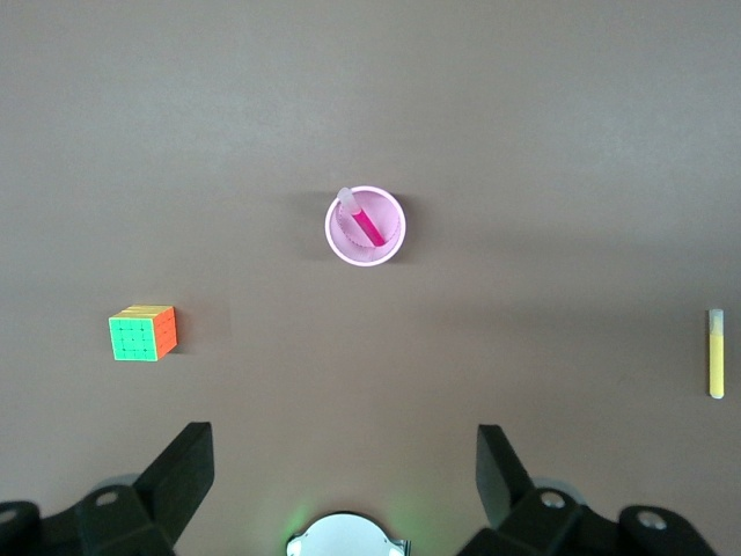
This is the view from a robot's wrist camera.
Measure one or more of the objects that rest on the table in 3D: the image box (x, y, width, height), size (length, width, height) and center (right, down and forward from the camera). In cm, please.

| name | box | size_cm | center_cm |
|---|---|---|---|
| rubik's cube | [109, 305, 68, 56] | [6.8, 6.8, 5.7] | [-31.0, 7.2, 62.2] |

